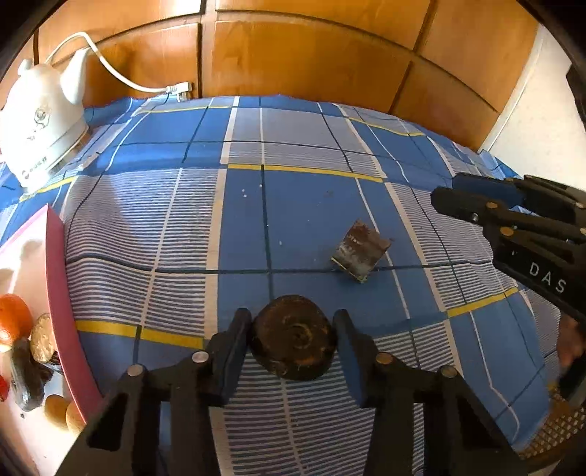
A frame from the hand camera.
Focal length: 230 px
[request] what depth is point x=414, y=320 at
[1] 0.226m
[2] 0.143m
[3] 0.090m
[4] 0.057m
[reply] 2
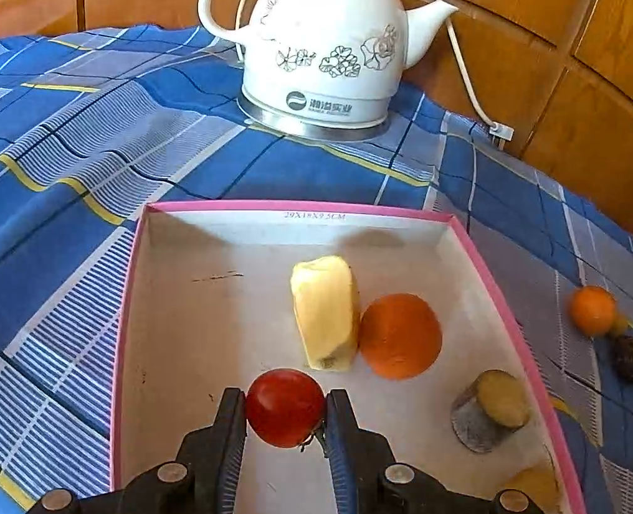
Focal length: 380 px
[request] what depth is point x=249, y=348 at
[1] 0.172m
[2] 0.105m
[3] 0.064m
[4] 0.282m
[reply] 1
